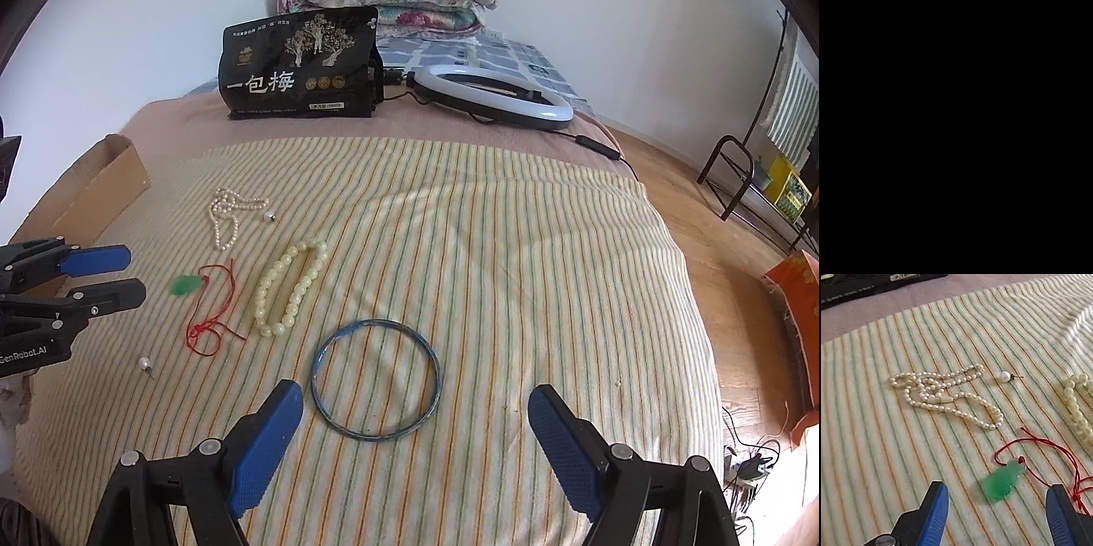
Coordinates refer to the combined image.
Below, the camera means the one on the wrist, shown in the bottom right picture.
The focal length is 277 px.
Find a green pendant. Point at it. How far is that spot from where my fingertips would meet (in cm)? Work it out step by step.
Where the fingertips would meet: at (993, 492), depth ~ 13.1 cm
Green pendant: at (1002, 484), depth ~ 16.4 cm
Forward = object depth - fingertip depth = 16.4 - 13.1 = 3.3 cm
Right of the fingertips ~ 0.5 cm
Down from the fingertips ~ 0.3 cm
Straight-line distance = sqrt(forward**2 + right**2 + down**2) = sqrt(3.3**2 + 0.5**2 + 0.3**2) = 3.4 cm
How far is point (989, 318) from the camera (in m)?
0.26
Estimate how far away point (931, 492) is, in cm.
10.6
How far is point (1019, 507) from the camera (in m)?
0.16
